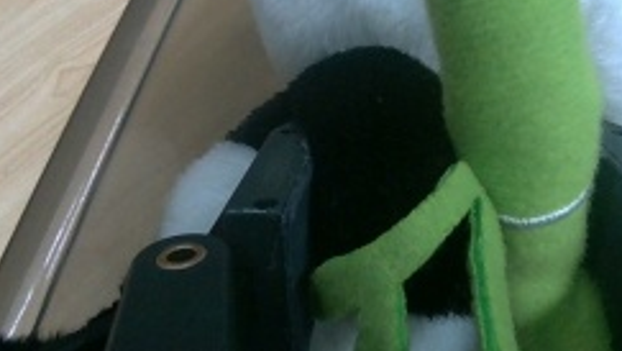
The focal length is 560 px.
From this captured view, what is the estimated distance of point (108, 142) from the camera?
9.94 inches

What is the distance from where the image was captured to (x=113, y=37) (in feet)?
0.897

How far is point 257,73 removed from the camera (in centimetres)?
26.1

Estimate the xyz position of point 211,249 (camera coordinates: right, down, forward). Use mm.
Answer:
(-12, 10, 75)

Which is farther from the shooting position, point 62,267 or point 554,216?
point 62,267

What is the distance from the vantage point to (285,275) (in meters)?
0.079

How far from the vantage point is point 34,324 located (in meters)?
0.225

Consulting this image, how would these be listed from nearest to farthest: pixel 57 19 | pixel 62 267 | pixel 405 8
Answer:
pixel 405 8 < pixel 62 267 < pixel 57 19

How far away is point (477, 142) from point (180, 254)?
0.142ft

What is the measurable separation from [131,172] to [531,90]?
20.3cm

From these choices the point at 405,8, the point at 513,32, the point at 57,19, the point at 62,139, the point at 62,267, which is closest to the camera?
the point at 513,32

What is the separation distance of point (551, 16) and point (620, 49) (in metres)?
0.056

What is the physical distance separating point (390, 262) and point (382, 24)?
0.053 m

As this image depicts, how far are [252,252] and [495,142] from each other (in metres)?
0.037

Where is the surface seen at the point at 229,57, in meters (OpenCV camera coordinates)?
(-0.037, -0.055, 0.265)

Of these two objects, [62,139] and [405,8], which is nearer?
[405,8]

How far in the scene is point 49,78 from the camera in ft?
0.875

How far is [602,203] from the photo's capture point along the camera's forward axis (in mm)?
85

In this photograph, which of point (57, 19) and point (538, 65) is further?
point (57, 19)

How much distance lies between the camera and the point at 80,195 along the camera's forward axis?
0.800ft

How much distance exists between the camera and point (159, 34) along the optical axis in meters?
0.272

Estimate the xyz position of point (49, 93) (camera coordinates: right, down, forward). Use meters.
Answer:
(-0.114, -0.037, 0.264)
